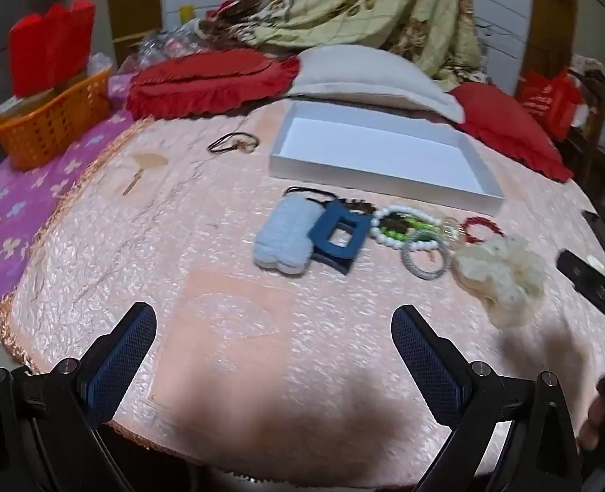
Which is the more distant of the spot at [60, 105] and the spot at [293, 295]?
The spot at [60, 105]

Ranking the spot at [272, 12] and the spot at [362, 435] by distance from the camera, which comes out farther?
The spot at [272, 12]

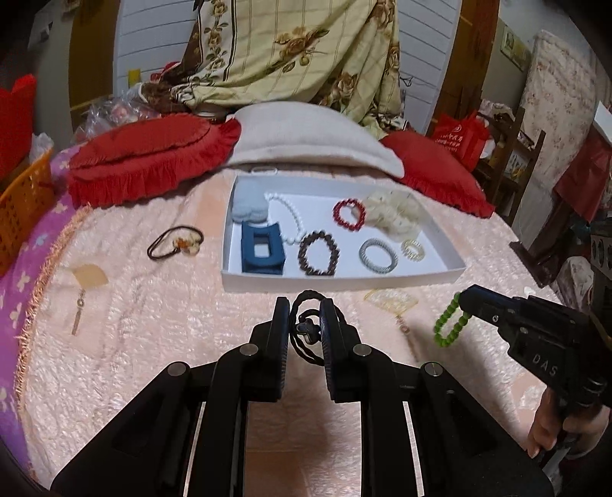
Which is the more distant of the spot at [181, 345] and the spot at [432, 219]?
The spot at [432, 219]

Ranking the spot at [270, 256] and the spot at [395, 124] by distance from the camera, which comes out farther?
The spot at [395, 124]

